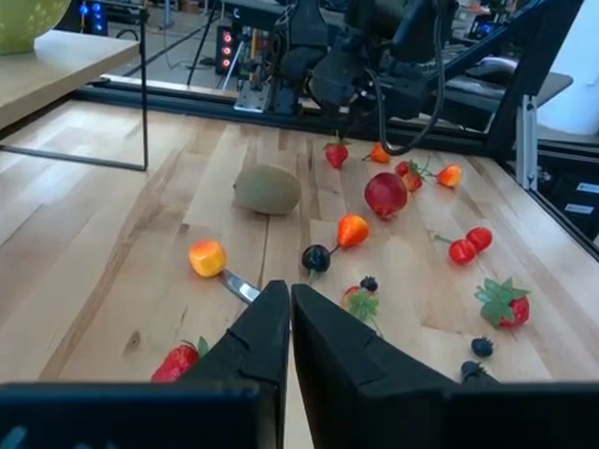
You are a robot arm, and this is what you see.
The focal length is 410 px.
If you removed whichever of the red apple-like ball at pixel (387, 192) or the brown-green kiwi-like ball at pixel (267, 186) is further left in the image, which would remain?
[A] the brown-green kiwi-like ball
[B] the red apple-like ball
B
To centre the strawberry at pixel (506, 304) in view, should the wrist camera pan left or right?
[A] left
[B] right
B
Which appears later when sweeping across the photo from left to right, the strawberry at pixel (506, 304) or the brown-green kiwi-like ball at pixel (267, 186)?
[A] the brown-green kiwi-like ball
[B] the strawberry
B
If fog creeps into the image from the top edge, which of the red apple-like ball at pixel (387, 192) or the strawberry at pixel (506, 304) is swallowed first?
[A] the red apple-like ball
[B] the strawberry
A
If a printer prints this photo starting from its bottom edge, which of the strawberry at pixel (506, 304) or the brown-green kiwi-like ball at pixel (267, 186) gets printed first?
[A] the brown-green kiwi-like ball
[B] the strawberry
B
